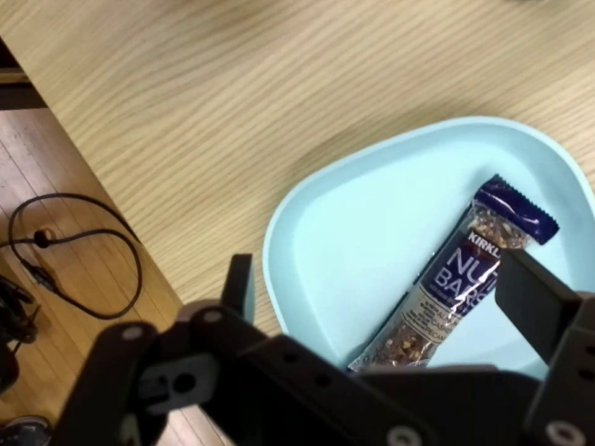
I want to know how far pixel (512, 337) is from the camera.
29.6 cm
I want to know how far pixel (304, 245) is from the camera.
29.6 cm
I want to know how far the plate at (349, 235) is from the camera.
29.0 cm
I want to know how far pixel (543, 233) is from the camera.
25.5 cm
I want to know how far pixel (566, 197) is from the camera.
25.3 cm
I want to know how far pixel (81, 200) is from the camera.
119.7 cm
